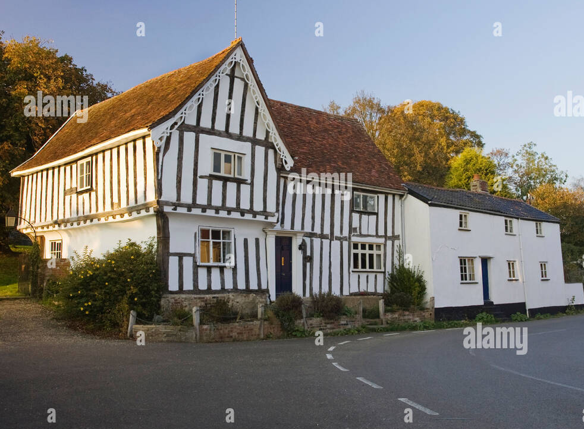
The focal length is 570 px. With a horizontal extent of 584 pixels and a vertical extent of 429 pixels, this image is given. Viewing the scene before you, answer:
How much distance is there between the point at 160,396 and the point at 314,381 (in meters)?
2.45

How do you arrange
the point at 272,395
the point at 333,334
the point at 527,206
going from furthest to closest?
the point at 527,206 > the point at 333,334 > the point at 272,395

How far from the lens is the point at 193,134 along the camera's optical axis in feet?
58.2

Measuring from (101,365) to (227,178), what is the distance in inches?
344

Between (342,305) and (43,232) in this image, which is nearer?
(342,305)

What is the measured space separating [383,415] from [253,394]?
6.79 feet

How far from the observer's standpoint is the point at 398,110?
142 ft

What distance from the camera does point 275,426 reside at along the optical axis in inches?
243

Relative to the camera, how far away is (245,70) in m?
19.3

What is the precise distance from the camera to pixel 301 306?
1785 cm

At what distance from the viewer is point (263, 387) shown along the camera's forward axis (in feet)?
28.0

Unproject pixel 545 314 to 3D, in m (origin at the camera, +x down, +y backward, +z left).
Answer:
(5.02, -28.38, -12.75)

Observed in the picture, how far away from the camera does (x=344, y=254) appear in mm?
22231

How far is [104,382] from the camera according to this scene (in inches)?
348

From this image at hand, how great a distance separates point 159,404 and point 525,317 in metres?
23.1

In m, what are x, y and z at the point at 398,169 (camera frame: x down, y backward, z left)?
(-3.29, -41.25, -7.69)

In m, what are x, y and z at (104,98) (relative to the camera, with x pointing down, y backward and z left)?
(-6.28, -31.54, 10.07)

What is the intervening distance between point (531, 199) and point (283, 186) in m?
33.5

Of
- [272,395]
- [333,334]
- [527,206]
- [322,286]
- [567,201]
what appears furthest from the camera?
[567,201]

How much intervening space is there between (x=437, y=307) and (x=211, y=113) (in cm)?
1193

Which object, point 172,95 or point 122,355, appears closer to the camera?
point 122,355

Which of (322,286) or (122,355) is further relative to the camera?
(322,286)

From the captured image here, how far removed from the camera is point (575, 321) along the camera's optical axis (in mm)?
23941
